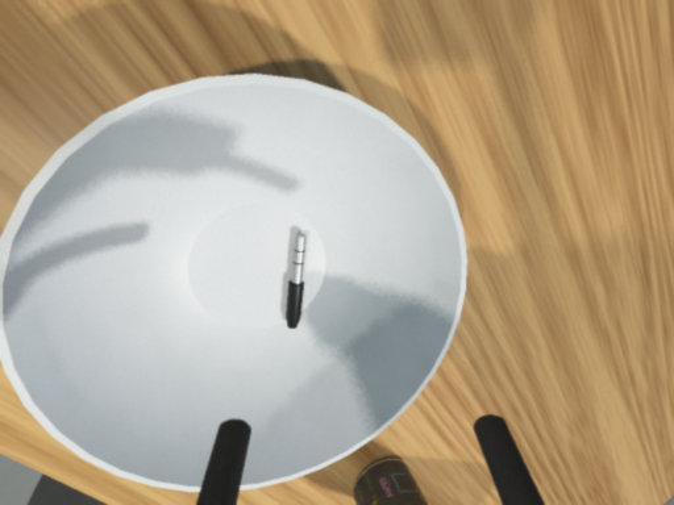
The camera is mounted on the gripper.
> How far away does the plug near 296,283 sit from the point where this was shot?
8.0 inches.
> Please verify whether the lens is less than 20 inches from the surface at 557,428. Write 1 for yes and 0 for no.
1
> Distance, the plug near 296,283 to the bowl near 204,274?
2.0 inches.
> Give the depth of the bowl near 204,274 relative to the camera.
7.6 inches.
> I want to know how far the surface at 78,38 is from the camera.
5.8 inches.
